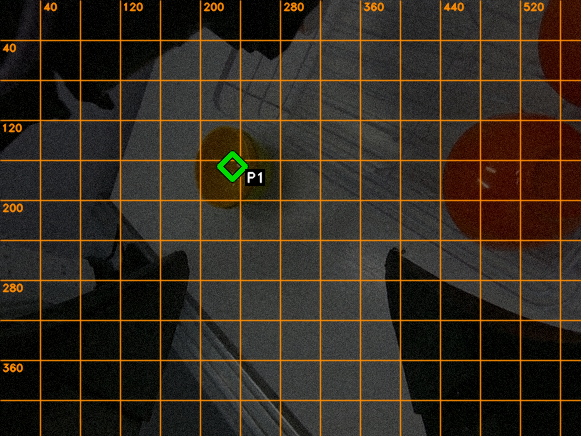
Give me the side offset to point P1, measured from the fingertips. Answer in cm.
Left 9 centimeters

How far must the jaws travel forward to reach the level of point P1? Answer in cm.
31 centimeters

